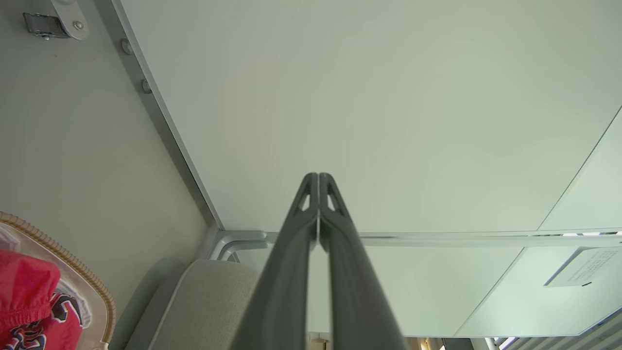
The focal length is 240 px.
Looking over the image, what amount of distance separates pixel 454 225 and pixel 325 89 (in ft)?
2.024

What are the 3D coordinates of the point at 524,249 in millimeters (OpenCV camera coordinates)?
(731, 291, 786)

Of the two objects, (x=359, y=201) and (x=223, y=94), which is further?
(x=359, y=201)

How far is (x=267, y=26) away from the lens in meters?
0.475

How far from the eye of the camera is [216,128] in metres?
0.628

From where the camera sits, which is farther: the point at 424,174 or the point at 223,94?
the point at 424,174

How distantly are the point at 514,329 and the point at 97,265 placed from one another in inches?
69.99

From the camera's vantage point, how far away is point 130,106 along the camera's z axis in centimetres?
58.6

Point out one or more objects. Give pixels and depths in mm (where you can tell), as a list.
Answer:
- clothing (24,301)
- seat (209,301): 549 mm

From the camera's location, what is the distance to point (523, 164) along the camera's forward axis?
60.2 centimetres

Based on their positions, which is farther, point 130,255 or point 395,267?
point 395,267

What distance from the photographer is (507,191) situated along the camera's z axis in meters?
0.659

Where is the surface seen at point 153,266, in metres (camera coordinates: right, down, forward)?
(-0.442, 0.282, 0.642)

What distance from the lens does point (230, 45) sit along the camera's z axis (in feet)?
1.649

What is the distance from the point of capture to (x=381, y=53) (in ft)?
1.586

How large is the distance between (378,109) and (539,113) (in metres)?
0.363

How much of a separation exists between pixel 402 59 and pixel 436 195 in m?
0.412

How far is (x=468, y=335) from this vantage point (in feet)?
3.920
